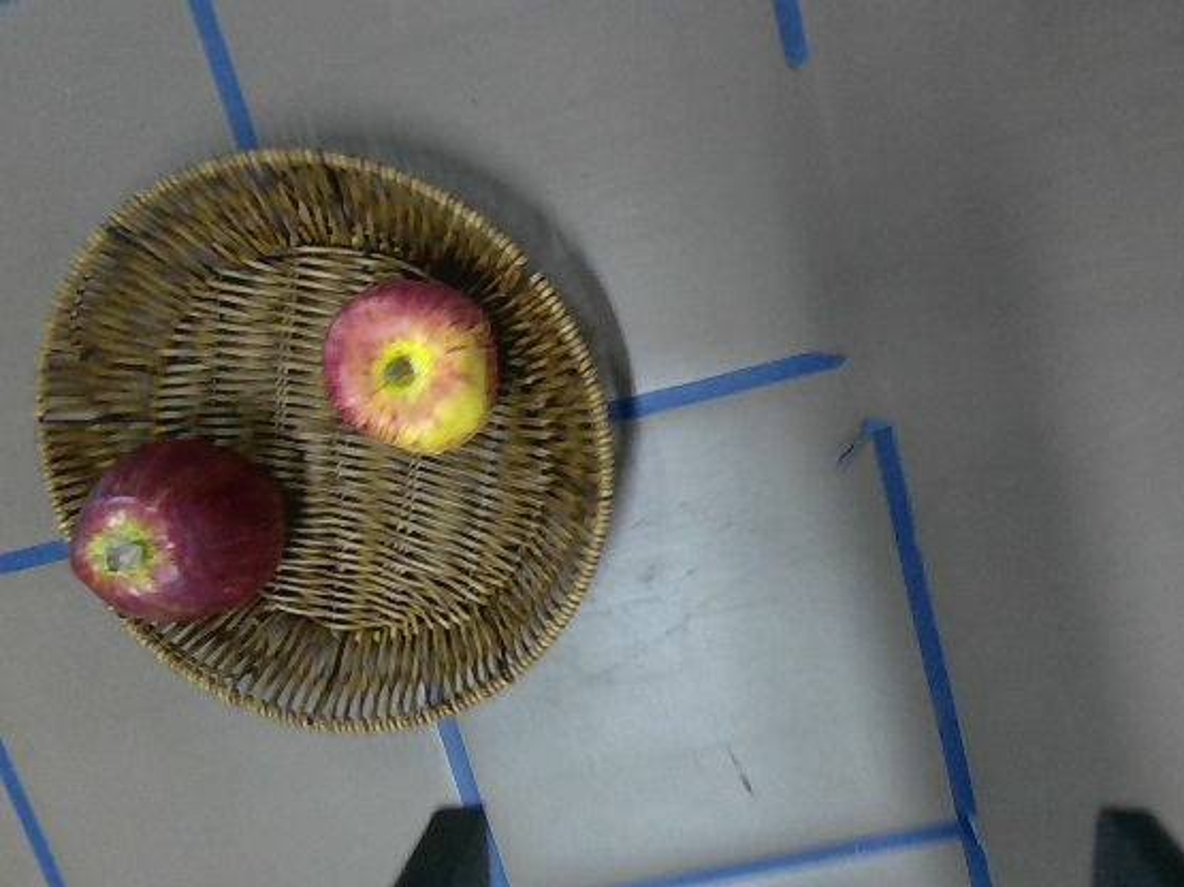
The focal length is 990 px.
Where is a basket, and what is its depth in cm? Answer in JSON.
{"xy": [434, 574], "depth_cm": 46.2}
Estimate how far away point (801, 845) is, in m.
0.491
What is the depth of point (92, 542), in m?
0.385
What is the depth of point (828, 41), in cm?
40.3
